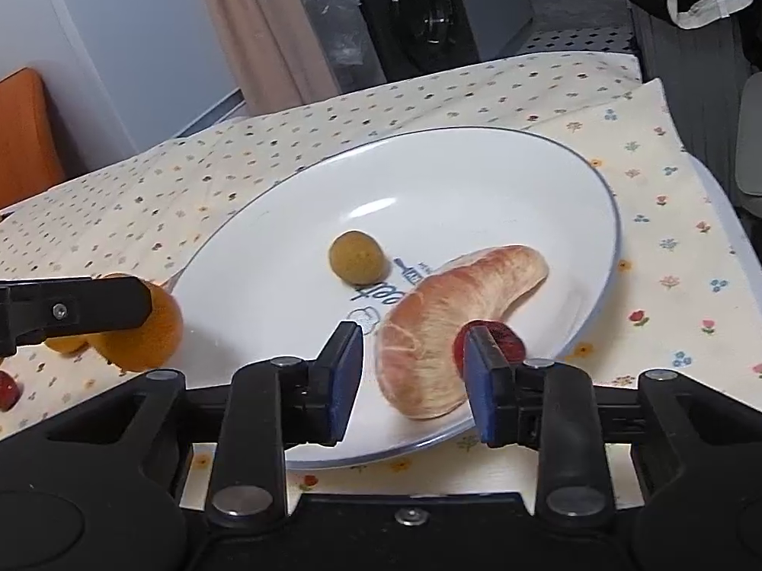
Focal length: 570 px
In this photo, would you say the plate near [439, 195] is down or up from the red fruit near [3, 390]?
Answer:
up
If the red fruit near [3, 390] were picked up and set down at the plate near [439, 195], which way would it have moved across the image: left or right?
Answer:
right
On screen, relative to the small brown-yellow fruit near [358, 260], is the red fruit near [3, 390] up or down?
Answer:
down
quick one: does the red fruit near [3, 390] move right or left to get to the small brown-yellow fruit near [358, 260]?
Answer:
right
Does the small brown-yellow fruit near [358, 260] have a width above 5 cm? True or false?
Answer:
False.
